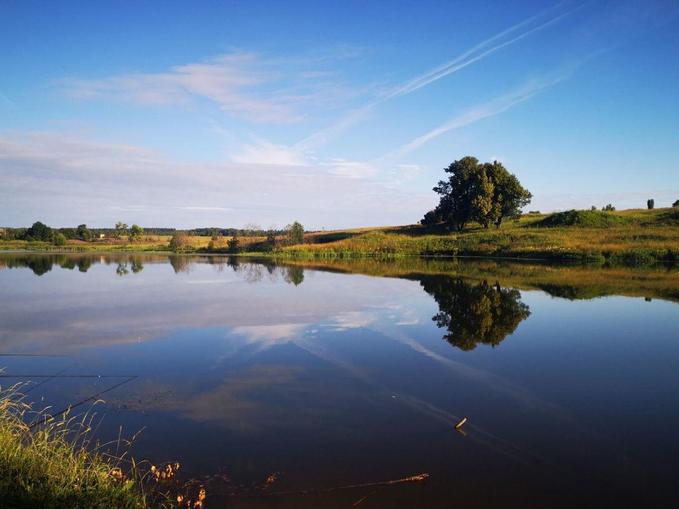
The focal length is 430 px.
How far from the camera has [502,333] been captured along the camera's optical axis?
10.3m

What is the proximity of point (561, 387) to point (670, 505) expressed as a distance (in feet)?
9.87

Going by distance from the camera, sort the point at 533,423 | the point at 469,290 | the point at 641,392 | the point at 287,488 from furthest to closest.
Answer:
the point at 469,290
the point at 641,392
the point at 533,423
the point at 287,488

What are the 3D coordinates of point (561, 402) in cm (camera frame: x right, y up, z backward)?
(314, -211, -614)

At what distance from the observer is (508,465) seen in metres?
4.44

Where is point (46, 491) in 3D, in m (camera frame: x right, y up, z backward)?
(-2.34, -1.89, -3.40)

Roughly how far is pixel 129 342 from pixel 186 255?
48276mm

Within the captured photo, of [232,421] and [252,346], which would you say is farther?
[252,346]

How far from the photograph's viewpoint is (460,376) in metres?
7.20

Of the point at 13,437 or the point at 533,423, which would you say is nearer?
the point at 13,437

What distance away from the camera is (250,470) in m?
4.32

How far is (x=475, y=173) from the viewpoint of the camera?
4999cm

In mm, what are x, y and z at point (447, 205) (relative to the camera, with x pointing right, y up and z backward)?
(13388, 6035, -53337)

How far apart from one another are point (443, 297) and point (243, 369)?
32.2ft

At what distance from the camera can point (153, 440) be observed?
16.2 feet

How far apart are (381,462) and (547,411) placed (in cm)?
274

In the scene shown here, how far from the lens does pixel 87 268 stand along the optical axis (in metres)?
30.6

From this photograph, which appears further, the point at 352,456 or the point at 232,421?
the point at 232,421

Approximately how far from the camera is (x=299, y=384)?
22.5 feet

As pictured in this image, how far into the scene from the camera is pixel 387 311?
13.3m

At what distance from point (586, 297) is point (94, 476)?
54.0 ft

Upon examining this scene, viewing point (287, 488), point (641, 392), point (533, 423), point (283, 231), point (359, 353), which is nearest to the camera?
point (287, 488)

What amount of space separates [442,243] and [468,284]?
28490 mm
